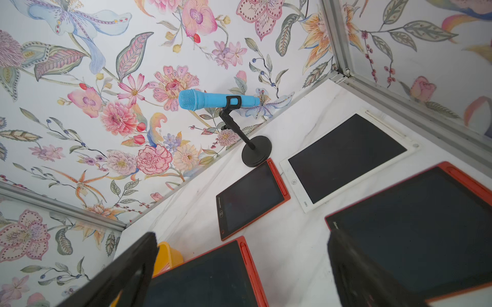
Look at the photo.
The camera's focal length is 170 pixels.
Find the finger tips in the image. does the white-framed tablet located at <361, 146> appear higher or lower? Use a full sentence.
In the image, the white-framed tablet located at <361, 146> appears higher than the finger tips.
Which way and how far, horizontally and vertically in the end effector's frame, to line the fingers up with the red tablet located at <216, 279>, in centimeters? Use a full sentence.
Aligning the claw with the red tablet located at <216, 279> in gripper coordinates takes 4.5cm to the left and 24.5cm down.
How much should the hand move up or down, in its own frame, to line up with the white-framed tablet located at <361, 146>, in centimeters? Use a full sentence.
In the gripper frame, the vertical correction needed to align with the white-framed tablet located at <361, 146> is 8.6cm down.
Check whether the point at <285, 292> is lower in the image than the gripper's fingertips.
Yes.
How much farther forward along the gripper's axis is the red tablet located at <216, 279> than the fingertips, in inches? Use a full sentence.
Depth-wise, along the approach, the red tablet located at <216, 279> lies in front of the fingers by 4.4in.
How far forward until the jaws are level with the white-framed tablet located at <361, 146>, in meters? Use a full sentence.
Ignoring sideways offset, the white-framed tablet located at <361, 146> is ahead of the fingertips along the gripper's pointing direction by 0.293m.
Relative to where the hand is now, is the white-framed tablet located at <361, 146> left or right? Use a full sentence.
The side of the gripper that the white-framed tablet located at <361, 146> is on is the right.
